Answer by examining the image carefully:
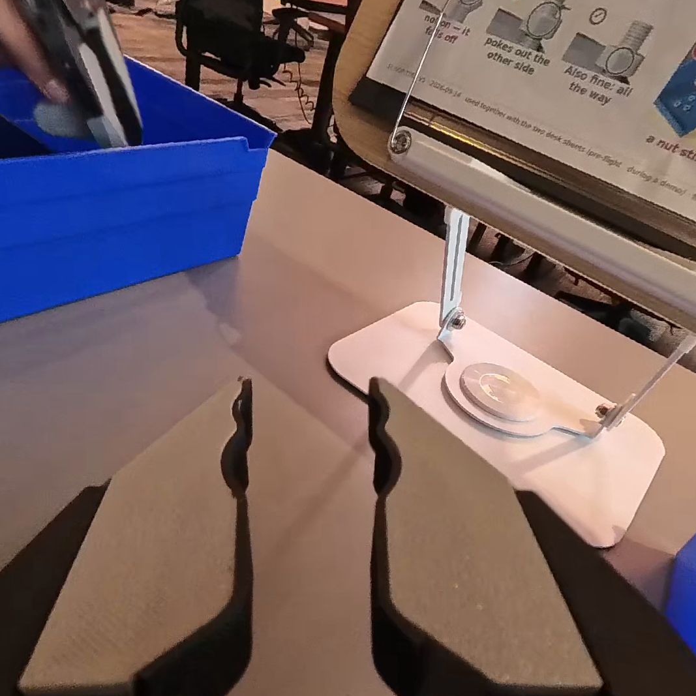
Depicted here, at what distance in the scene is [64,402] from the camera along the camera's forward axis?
28.6 centimetres

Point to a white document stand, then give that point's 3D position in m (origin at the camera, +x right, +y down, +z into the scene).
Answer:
(533, 443), at (0.125, 0.069, 0.362)

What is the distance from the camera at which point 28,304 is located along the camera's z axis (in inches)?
13.12

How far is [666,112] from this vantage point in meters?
0.26

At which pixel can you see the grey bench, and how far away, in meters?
(66,416), 0.278 meters

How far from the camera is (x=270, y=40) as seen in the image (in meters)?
2.73

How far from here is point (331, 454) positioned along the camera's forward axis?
1.008 ft

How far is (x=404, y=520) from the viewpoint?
84 mm

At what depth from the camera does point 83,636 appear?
0.06 meters

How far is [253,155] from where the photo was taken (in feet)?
1.37
